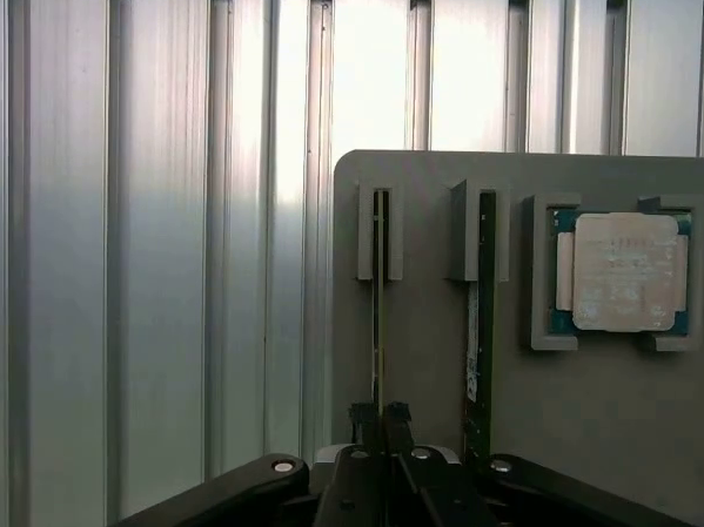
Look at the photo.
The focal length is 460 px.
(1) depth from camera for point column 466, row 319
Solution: ~17.6 cm.
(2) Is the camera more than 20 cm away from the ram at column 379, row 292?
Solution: No.
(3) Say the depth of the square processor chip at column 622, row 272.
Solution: ~16.6 cm.
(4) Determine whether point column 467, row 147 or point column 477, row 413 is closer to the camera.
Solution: Point column 477, row 413.
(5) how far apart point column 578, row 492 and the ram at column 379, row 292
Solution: ~8.6 cm.
